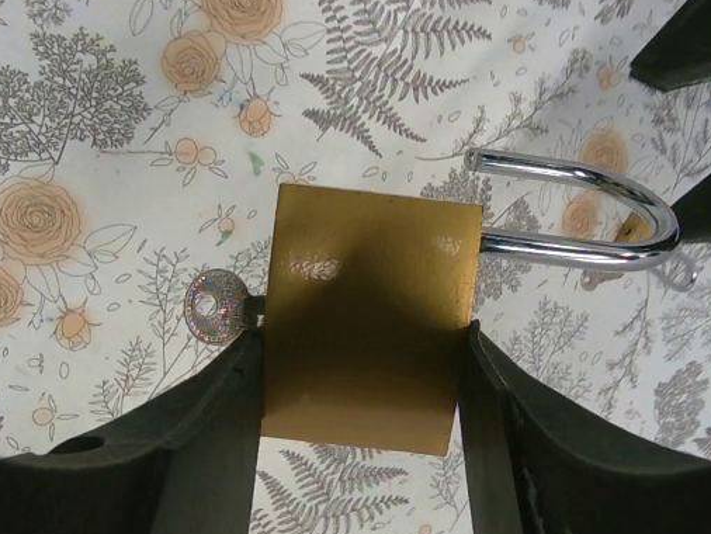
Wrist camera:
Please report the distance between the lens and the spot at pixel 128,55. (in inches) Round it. 10 in
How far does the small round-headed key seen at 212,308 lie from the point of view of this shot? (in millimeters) 149 mm
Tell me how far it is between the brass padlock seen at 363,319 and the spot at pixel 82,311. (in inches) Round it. 8 in
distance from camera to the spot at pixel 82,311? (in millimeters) 276 mm
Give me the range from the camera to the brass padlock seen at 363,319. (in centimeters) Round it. 13 cm
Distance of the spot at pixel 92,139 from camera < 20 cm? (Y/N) N
